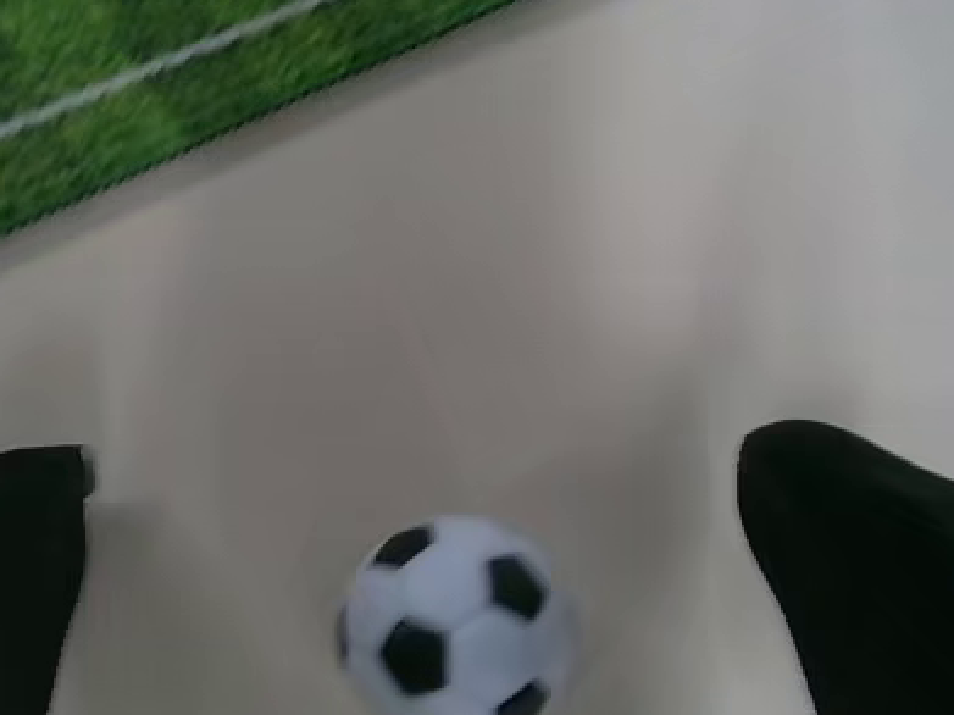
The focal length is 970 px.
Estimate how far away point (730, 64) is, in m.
0.127
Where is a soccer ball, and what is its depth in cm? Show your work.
Position in the image: (457, 638)
Endpoints: (361, 696), (547, 579)
Size in pixels = sqrt((547 - 361)**2 + (696 - 579)**2) = 220 px
Physical size ~ 1.9 cm
Distance = focal length * physical size / size in pixels = 970 * 1.9 / 220 = 8.4 cm
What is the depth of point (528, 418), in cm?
10.9
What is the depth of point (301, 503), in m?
0.105
